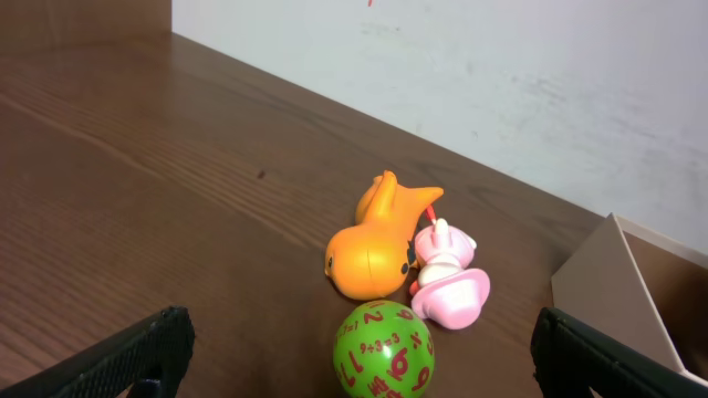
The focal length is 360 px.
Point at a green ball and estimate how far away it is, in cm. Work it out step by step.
Pixel: (384, 358)
Endpoints: (334, 349), (432, 348)
Apparent span = √((432 − 334)² + (349 − 348)²) = 98 px
Actual span ≈ 6.2 cm
Distance from the camera = focal length × actual span ÷ apparent span = 360 × 6.2 ÷ 98 = 22.8 cm
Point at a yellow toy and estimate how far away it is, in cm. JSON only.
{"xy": [370, 260], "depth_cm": 27.5}
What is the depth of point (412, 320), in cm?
22.9
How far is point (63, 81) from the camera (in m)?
0.44
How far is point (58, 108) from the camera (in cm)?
39.4
